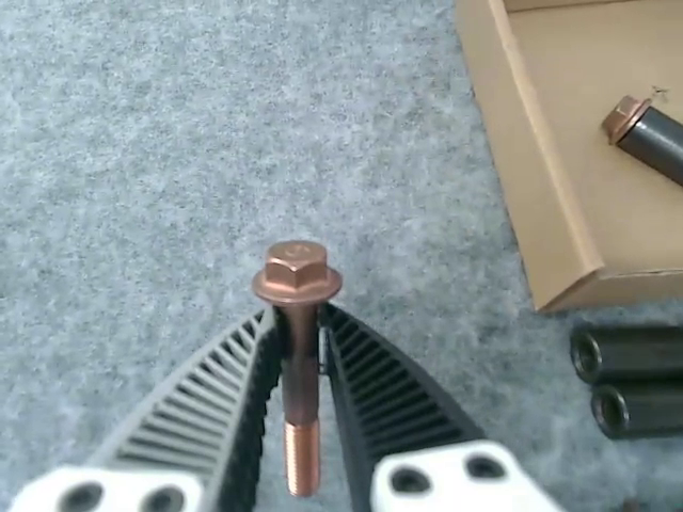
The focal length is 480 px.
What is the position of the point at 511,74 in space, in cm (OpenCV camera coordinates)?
(6.0, -6.5, 16.9)

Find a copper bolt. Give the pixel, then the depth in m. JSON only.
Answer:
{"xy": [301, 400], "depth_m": 0.129}

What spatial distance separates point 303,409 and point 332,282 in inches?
1.49

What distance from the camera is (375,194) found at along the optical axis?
188 millimetres

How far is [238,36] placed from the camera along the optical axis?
22.0 centimetres

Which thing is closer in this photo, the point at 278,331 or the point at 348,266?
the point at 278,331

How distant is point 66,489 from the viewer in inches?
2.75

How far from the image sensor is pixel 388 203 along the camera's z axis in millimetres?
186

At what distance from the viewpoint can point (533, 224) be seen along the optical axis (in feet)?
0.535

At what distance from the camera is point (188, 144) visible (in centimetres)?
19.9

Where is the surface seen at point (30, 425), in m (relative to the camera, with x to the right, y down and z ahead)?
(-0.102, 0.055, 0.159)

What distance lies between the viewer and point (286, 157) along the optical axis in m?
0.195

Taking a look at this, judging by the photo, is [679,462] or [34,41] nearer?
[679,462]

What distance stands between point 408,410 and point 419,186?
0.372 ft

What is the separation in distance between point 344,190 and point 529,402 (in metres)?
0.100

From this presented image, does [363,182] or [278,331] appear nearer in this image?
[278,331]

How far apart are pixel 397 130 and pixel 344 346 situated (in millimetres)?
115

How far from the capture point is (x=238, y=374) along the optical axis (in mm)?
101
